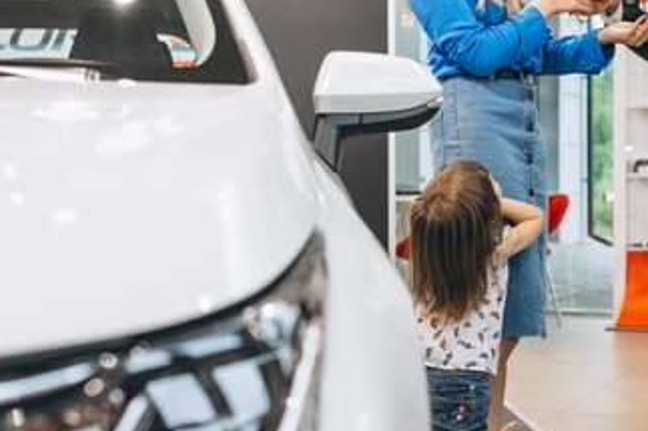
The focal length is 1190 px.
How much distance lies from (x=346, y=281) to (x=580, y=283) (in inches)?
360

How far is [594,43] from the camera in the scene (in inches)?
104

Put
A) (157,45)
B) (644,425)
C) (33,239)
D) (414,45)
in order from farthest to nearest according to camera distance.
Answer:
1. (414,45)
2. (644,425)
3. (157,45)
4. (33,239)

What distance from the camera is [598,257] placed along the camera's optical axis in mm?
12003

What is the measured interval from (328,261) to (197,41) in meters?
0.61

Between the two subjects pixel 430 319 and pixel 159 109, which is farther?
pixel 430 319

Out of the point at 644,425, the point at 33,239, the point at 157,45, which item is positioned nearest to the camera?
the point at 33,239

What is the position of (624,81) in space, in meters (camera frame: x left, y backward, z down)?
(-1.91, -7.43, -0.85)

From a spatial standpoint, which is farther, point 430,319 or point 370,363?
point 430,319

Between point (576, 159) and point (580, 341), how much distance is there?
337 cm

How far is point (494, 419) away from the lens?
104 inches

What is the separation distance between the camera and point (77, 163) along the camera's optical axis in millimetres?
1005

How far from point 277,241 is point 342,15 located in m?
4.00

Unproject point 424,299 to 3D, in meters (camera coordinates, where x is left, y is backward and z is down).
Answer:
(-0.20, -2.36, 0.17)

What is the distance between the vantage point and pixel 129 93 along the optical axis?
1283mm

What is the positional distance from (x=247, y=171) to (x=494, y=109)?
152 centimetres

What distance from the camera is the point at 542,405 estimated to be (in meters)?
4.63

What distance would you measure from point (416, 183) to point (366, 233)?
26.4 feet

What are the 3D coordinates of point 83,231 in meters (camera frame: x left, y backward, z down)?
(0.19, -0.93, 0.01)

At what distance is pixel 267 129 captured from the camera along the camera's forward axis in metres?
1.25

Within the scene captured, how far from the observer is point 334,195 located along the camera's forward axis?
4.49 ft

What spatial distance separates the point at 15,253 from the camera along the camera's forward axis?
90cm

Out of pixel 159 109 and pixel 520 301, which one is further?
pixel 520 301
